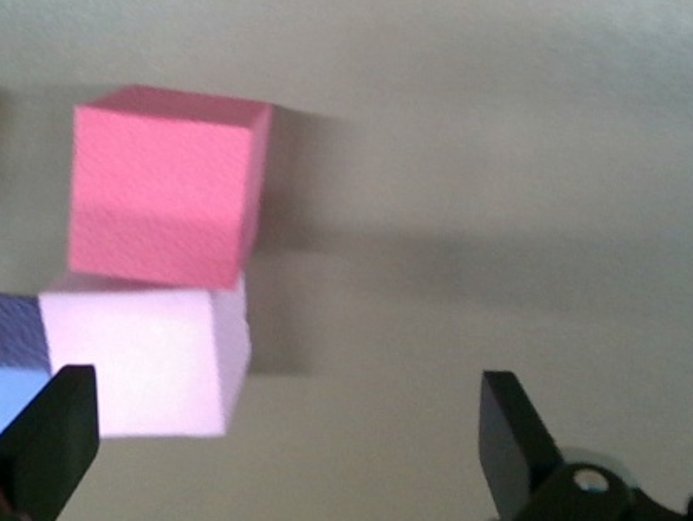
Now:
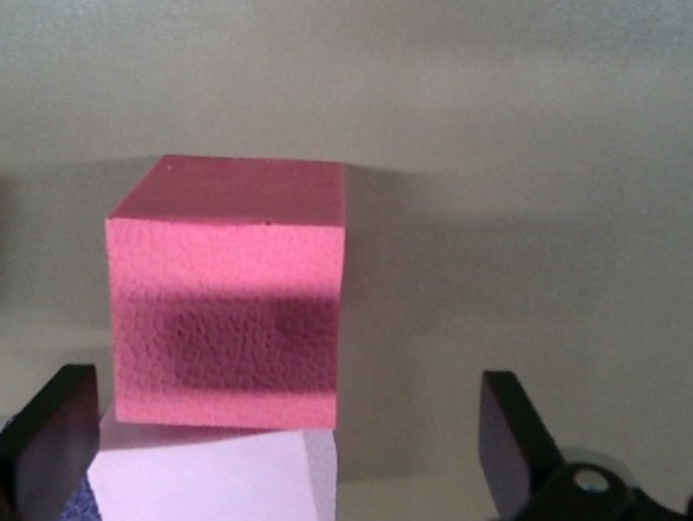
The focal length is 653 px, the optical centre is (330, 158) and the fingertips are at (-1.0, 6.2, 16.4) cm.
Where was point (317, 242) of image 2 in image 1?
[231, 139]
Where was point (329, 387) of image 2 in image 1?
[231, 255]
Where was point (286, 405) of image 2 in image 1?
[197, 267]
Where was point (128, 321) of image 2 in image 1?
[85, 190]
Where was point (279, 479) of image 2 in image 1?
[188, 327]
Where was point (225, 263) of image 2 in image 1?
[162, 150]
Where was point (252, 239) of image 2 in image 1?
[183, 133]
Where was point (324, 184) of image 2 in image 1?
[250, 109]
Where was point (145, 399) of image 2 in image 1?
[92, 252]
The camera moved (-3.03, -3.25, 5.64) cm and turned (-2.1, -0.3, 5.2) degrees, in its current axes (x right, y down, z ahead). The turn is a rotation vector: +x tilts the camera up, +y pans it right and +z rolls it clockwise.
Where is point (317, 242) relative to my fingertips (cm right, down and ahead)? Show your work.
Same point in image 1: (231, 139)
Lens distortion: small
Corrected for the turn = (231, 139) rotated by (2.1, 0.3, -5.2) degrees = (232, 124)
Disparity in y = 124 − 242 = -118 px
Pixels from centre = 124 − 158 = -34 px
Depth = (focal length × move down − pixels from centre × move ahead) ÷ disparity = (653 × (-3.25) − (-34) × 5.64) ÷ (-118) = (-2122.25 − (-191.76)) ÷ (-118) = -1930.49 ÷ (-118) = 16.4 cm
Right of the camera = (x − centre x) × depth ÷ focal length = (317 − 330) × 16.4 ÷ 653 = -0.3 cm
Down from the camera = (y − centre y) × depth ÷ focal length = (242 − 158) × 16.4 ÷ 653 = 2.1 cm
Offset = (right, down, depth) − fingertips = (-0.3, 2.1, 16.4) − (-1.0, 6.2, 16.4) = (0.7, -4.1, 0.0) cm
If I closed now, would that point be between the fingertips? no
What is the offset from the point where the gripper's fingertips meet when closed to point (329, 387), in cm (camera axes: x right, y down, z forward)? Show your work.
Same point in image 1: (231, 255)
Lens distortion: small
Corrected for the turn = (231, 255) rotated by (2.1, 0.3, -5.2) degrees = (243, 239)
Disparity in y = 239 − 387 = -148 px
Pixels from centre = 239 − 158 = 81 px
Depth = (focal length × move down − pixels from centre × move ahead) ÷ disparity = (653 × (-3.25) − 81 × 5.64) ÷ (-148) = (-2122.25 − 456.84) ÷ (-148) = -2579.09 ÷ (-148) = 17.4 cm
Right of the camera = (x − centre x) × depth ÷ focal length = (329 − 330) × 17.4 ÷ 653 = 0.0 cm
Down from the camera = (y − centre y) × depth ÷ focal length = (387 − 158) × 17.4 ÷ 653 = 6.1 cm
Offset = (right, down, depth) − fingertips = (0.0, 6.1, 17.4) − (-1.0, 6.2, 16.4) = (1.0, -0.1, 1.0) cm
If I closed now, would that point be between the fingertips? maybe
